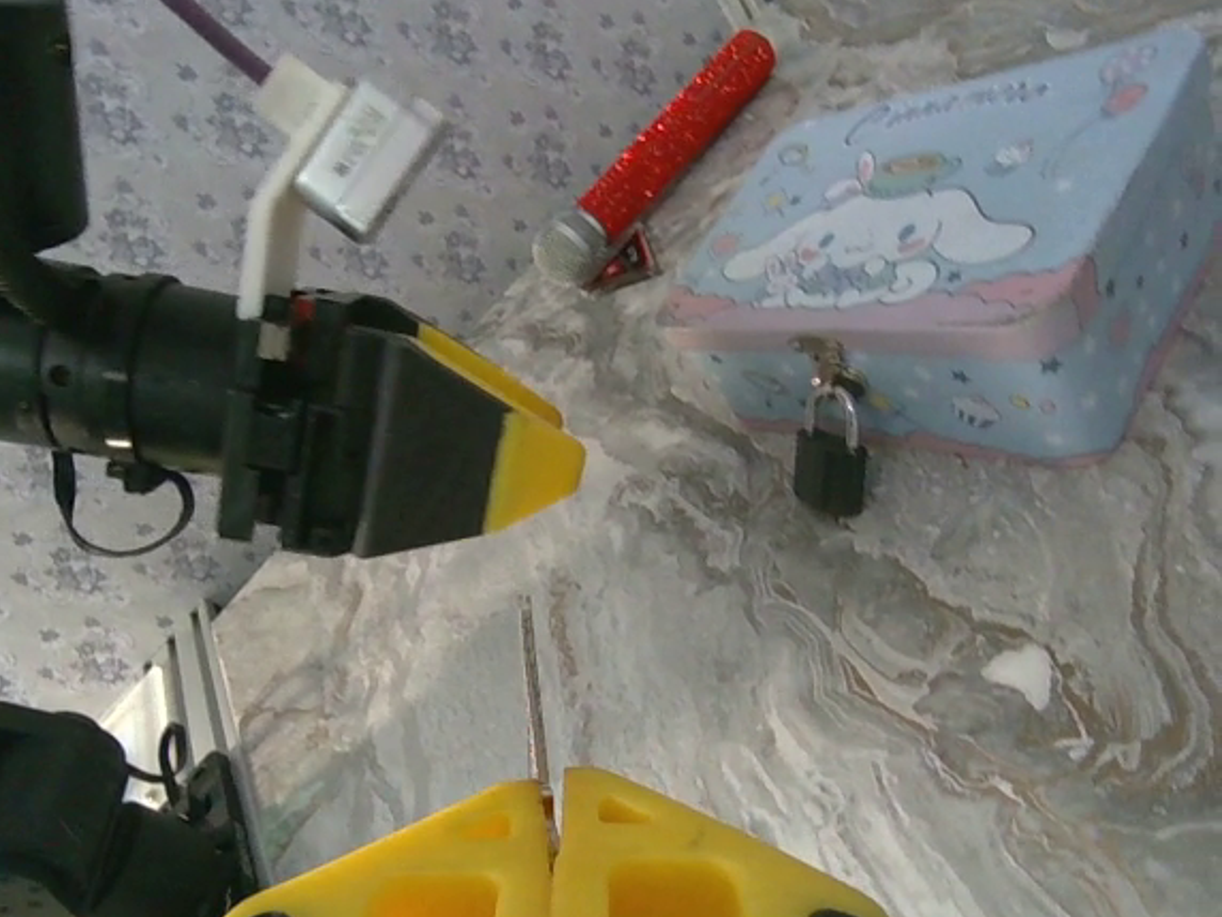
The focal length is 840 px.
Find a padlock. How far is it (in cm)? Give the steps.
Position in the image: (829, 460)
Opposite edges: (826, 513), (838, 385)
Apparent span = √((838 − 826)² + (513 − 385)²) = 129 px
Real span ≈ 5.1 cm
Depth = focal length × real span ÷ apparent span = 840 × 5.1 ÷ 129 = 33.2 cm
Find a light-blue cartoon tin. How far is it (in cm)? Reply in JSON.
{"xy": [996, 238], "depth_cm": 26.8}
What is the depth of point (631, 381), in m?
0.496
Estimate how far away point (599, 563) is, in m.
0.418
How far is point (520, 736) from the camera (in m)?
0.381
